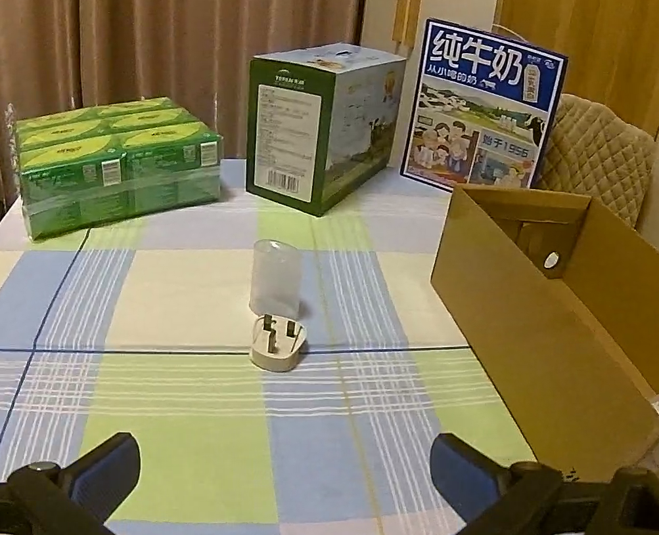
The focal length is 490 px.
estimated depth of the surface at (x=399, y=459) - 36.6 cm
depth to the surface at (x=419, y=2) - 103.5 cm
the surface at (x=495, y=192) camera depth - 52.4 cm
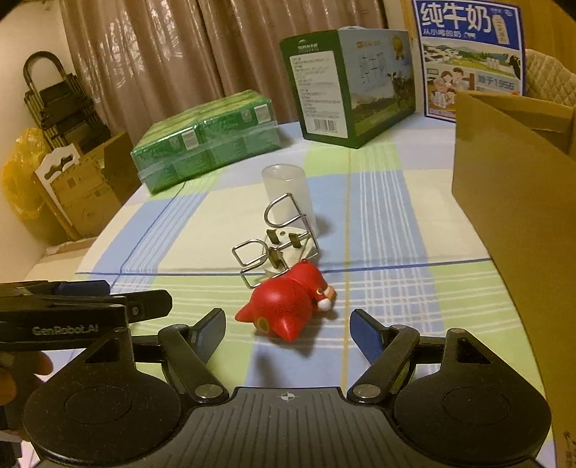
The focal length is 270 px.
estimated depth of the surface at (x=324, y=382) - 16.9 cm
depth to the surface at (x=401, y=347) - 7.9 cm
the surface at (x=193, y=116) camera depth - 46.5 cm
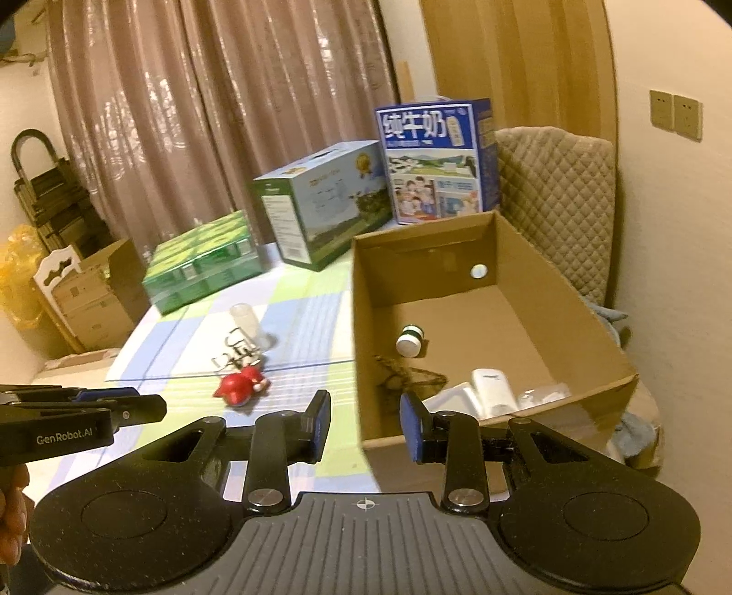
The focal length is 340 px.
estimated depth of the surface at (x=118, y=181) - 146.2 cm
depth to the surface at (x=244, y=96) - 126.5 cm
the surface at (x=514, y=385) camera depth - 37.7 cm
